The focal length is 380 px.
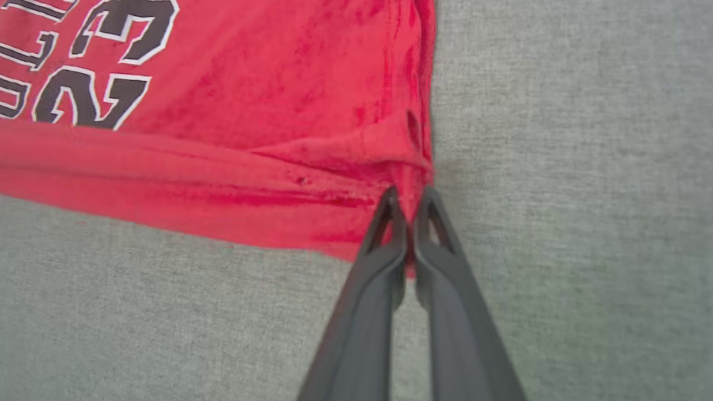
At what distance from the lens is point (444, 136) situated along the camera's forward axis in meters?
0.14

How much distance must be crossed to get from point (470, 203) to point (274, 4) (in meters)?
0.13

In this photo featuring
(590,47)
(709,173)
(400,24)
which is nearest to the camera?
(709,173)

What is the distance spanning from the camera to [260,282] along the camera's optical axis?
152mm

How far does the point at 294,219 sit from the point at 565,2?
13.2 cm

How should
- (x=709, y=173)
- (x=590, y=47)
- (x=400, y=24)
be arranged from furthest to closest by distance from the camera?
(x=400, y=24) > (x=590, y=47) > (x=709, y=173)

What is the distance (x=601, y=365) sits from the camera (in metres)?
0.10

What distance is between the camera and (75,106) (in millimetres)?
213

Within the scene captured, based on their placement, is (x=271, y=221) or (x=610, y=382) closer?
(x=610, y=382)

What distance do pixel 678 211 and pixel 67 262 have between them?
25.5 cm

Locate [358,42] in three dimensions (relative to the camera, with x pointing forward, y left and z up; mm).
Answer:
(156, -1, 67)

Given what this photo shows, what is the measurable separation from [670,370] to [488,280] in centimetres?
5.7

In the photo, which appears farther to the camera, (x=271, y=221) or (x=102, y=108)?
(x=102, y=108)

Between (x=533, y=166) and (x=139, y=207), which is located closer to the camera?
(x=533, y=166)

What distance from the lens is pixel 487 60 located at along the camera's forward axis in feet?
0.44

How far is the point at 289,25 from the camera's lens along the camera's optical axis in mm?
167

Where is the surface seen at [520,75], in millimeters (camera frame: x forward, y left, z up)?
(128, -60, 46)

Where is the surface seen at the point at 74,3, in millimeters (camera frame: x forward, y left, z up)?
(248, 180, 126)

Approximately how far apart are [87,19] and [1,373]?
19.6cm

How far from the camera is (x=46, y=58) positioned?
0.24m

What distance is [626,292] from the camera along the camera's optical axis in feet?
0.34

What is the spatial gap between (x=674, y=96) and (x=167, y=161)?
7.67 inches

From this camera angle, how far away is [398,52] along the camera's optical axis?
144 millimetres
